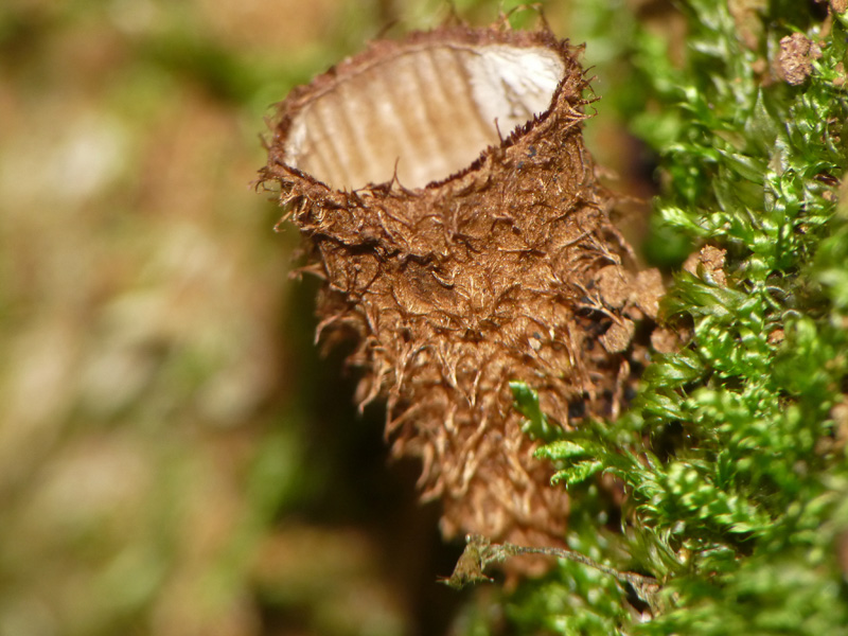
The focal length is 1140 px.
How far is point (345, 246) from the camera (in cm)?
2.6
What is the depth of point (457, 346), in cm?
2.7
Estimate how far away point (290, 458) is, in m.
0.038
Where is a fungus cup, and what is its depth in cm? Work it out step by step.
Pixel: (464, 255)
Edges: (409, 35), (536, 544)
Size in pixels = sqrt((536 - 409)^2 + (544 - 35)^2) = 525 px
Actual size: about 1.3 cm
Depth = focal length * actual size / size in pixels = 1140 * 1.3 / 525 = 2.8 cm
